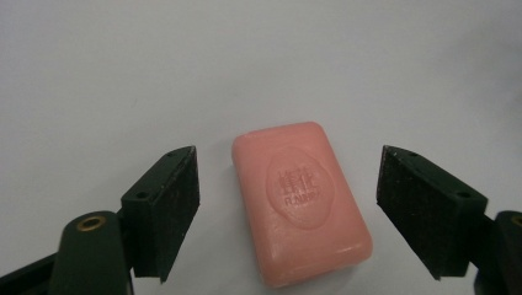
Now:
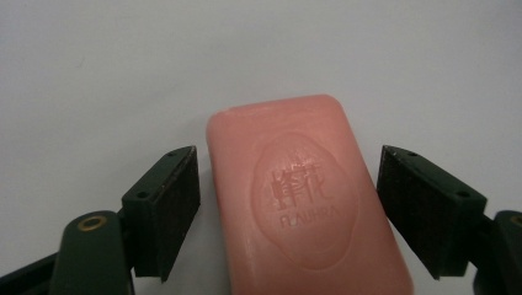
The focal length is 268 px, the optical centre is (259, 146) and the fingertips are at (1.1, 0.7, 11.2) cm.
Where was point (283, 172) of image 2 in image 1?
[285, 171]
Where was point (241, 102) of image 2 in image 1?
[253, 129]
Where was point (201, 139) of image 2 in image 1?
[226, 155]
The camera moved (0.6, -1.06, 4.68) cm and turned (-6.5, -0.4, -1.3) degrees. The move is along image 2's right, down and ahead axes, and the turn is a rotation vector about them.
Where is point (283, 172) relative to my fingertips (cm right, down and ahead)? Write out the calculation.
Same point in image 1: (285, 171)
Lens distortion: small
Corrected for the turn = (285, 171) rotated by (6.5, 0.4, 1.3) degrees = (287, 141)
Shift in y = 141 − 172 = -31 px
Pixels from centre = 141 − 146 = -5 px
Depth = (focal length × move down − pixels from centre × move ahead) ÷ shift = (268 × (-1.06) − (-5) × 4.68) ÷ (-31) = (-284.08 − (-23.4)) ÷ (-31) = -260.68 ÷ (-31) = 8.4 cm
Right of the camera = (x − centre x) × depth ÷ focal length = (283 − 259) × 8.4 ÷ 268 = 0.8 cm
Down from the camera = (y − centre y) × depth ÷ focal length = (172 − 146) × 8.4 ÷ 268 = 0.8 cm
From the fingertips = (right, down, depth) − fingertips = (0.8, 0.8, 8.4) − (1.1, 0.7, 11.2) = (-0.3, 0.1, -2.8) cm
Would the fingertips close on that exact spot? maybe
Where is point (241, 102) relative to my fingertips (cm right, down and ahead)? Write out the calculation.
Same point in image 1: (253, 129)
Lens distortion: small, but the point shifts too little to triangulate reliably
Estimated depth ≈ 12.8 cm
Right of the camera = (x − centre x) × depth ÷ focal length = (241 − 259) × 12.8 ÷ 268 = -0.9 cm
Down from the camera = (y − centre y) × depth ÷ focal length = (102 − 146) × 12.8 ÷ 268 = -2.1 cm
From the fingertips = (right, down, depth) − fingertips = (-0.9, -2.1, 12.8) − (1.1, 0.7, 11.2) = (-2.0, -2.8, 1.6) cm
Would the fingertips close on that exact spot? no
